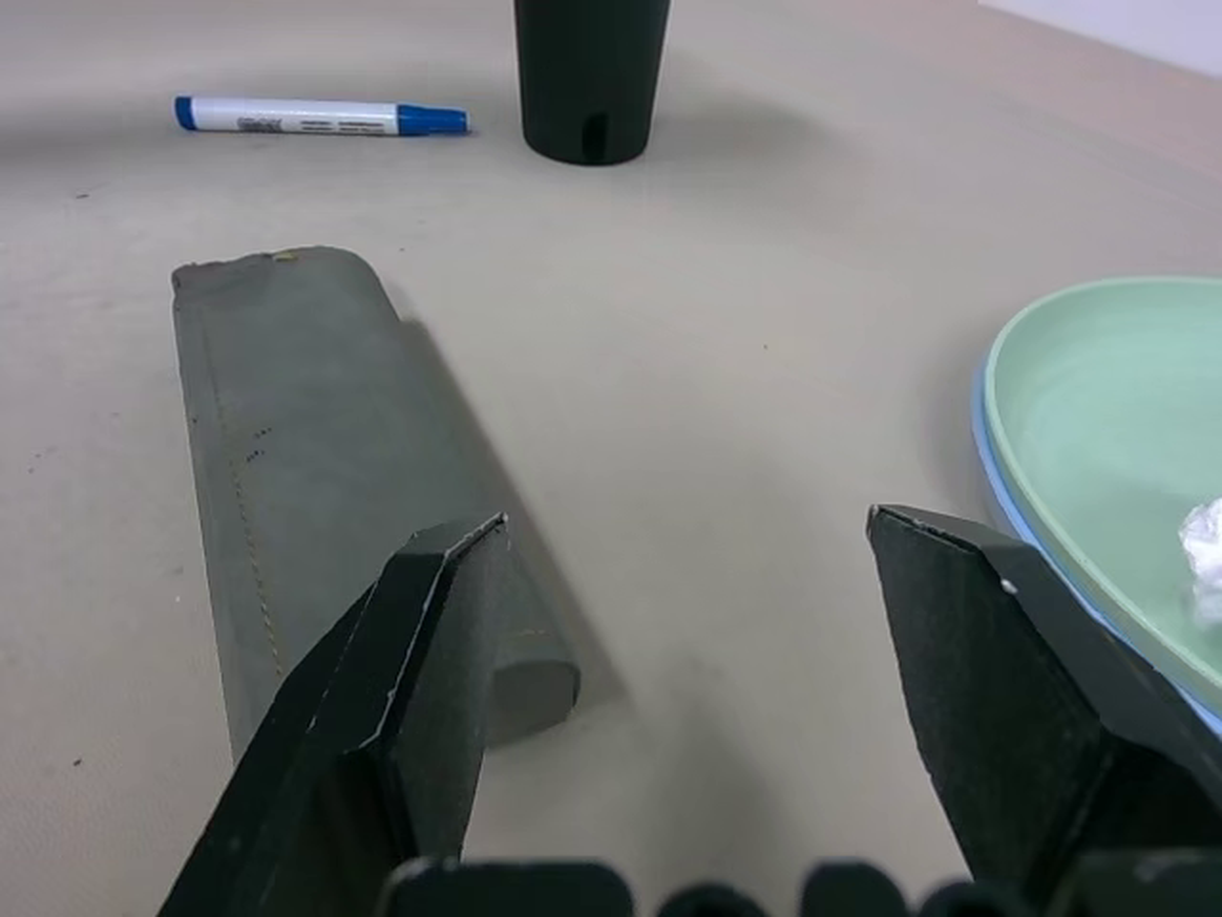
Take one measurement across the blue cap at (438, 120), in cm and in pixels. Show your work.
True size ≈ 2.7 cm
Edges: (398, 120), (466, 120)
Size in the image = 466 − 398 = 68 px
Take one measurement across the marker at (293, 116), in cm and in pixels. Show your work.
True size ≈ 11.2 cm
Edges: (176, 112), (466, 123)
Size in the image = √((466 − 176)² + (123 − 112)²) = 290 px
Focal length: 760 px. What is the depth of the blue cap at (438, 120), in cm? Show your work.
Depth = focal length × true size / size in the image = 760 × 2.7 / 68 = 30.2 cm
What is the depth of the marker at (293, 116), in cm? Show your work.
Depth = focal length × true size / size in the image = 760 × 11.2 / 290 = 29.4 cm
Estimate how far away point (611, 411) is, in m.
0.192
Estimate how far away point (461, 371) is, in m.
0.199
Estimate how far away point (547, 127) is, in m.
0.285
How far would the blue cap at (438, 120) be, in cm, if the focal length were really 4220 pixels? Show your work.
Depth = focal length × true size / size in the image = 4220 × 2.7 / 68 = 167.6 cm
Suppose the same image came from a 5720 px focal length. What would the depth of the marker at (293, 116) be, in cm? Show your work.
Depth = focal length × true size / size in the image = 5720 × 11.2 / 290 = 220.9 cm
